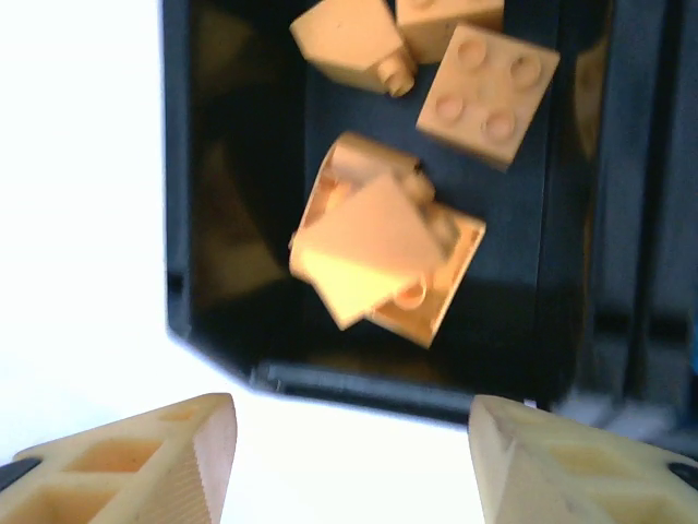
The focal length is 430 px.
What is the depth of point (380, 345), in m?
0.173
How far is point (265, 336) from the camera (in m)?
0.173
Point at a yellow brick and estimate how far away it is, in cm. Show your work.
Position in the image: (365, 257)
Edges: (334, 209), (393, 294)
Size in pixels = sqrt((393 - 334)**2 + (294 - 209)**2) = 103 px
True size ~ 3.0 cm
Distance from the camera = focal length * true size / size in pixels = 430 * 3.0 / 103 = 12.5 cm
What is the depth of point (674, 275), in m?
0.085
